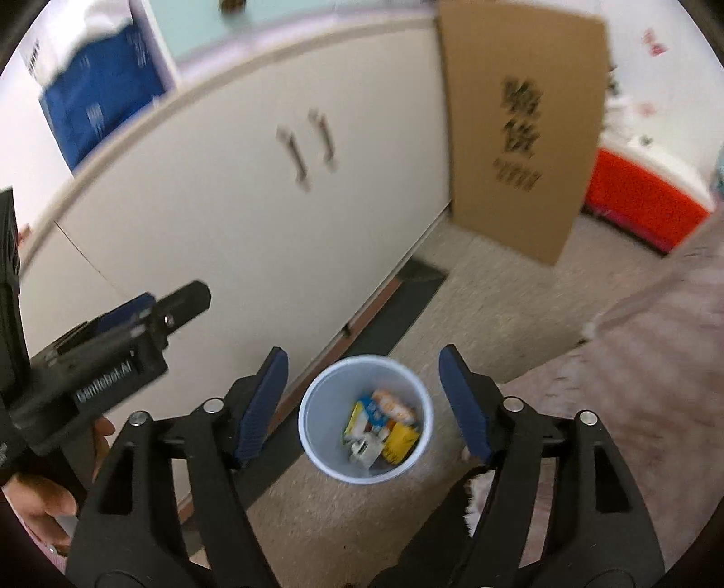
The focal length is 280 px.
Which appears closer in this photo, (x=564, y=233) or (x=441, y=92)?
(x=441, y=92)

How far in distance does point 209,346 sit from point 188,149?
339mm

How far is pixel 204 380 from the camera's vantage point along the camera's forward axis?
0.460 meters

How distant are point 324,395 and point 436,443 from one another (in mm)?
324

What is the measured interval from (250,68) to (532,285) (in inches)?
37.04

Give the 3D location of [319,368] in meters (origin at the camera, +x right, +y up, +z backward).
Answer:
(-0.128, -0.262, -0.775)

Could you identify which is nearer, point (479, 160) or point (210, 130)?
point (210, 130)

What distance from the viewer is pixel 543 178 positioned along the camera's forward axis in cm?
63.5

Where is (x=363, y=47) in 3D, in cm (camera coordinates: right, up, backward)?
(-0.1, 44.2, -39.9)

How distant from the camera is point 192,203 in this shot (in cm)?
32.5

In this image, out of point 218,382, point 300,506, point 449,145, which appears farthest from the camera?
point 449,145

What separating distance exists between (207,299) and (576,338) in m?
0.917

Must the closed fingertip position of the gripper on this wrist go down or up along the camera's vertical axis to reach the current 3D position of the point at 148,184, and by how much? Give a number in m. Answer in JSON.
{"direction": "up", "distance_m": 0.155}

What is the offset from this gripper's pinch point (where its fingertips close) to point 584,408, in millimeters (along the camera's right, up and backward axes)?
(192, -77, -38)

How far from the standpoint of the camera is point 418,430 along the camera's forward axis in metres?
0.561

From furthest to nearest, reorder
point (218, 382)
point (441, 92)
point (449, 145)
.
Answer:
point (449, 145)
point (441, 92)
point (218, 382)

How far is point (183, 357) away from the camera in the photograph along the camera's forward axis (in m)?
0.404

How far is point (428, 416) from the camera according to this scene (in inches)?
16.78

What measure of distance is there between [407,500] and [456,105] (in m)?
1.055

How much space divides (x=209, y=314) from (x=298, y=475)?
517 millimetres

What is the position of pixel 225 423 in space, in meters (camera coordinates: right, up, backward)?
(-0.042, -0.044, -0.069)

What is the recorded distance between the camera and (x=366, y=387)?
613 mm

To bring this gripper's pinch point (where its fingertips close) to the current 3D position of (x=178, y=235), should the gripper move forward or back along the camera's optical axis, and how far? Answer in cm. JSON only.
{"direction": "forward", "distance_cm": 19.8}

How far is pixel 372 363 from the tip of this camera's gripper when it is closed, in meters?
0.407

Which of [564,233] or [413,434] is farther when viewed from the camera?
[564,233]

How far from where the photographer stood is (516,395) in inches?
12.94

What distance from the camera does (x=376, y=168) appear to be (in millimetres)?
599
